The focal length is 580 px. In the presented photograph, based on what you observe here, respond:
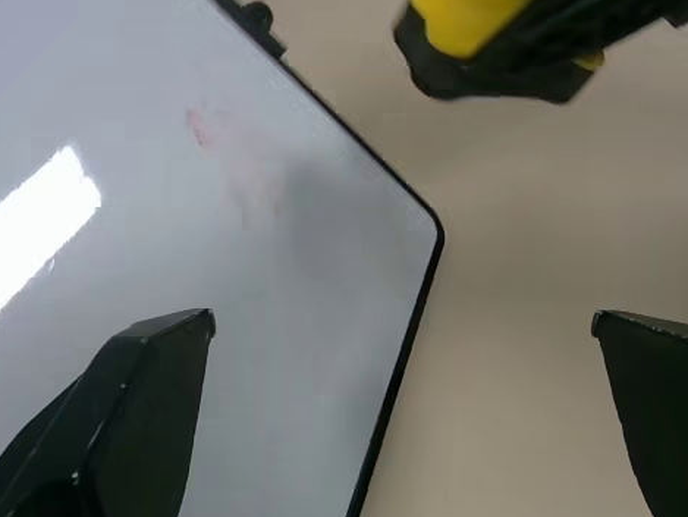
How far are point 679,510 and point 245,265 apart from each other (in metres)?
0.145

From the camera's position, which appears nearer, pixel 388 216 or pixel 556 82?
pixel 556 82

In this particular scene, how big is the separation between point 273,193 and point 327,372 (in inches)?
2.68

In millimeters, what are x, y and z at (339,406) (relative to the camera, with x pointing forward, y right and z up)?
(197, -1, -51)

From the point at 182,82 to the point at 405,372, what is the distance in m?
0.135

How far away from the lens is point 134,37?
0.200m

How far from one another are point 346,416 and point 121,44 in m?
0.146

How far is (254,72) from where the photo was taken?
23.3 centimetres

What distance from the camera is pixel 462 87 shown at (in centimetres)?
17.6

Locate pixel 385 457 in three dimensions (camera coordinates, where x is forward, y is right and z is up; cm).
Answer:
(20.2, 1.4, -7.0)

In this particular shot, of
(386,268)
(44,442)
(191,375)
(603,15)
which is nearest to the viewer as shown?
(44,442)

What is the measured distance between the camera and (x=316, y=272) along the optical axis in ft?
0.699

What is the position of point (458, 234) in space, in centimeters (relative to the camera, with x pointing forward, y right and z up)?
(27.8, 5.5, 1.1)

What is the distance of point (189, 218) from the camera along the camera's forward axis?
0.186 metres

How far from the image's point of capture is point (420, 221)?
0.884ft

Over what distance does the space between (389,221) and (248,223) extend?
75 millimetres

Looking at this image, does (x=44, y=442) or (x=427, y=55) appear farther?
(x=427, y=55)

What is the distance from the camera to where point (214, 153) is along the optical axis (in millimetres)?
203

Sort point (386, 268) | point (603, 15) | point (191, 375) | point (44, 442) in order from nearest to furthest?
1. point (44, 442)
2. point (191, 375)
3. point (603, 15)
4. point (386, 268)

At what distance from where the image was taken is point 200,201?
0.191m

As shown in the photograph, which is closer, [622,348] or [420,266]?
[622,348]

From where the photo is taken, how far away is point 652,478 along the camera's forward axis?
0.273ft

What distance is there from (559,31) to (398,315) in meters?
0.120
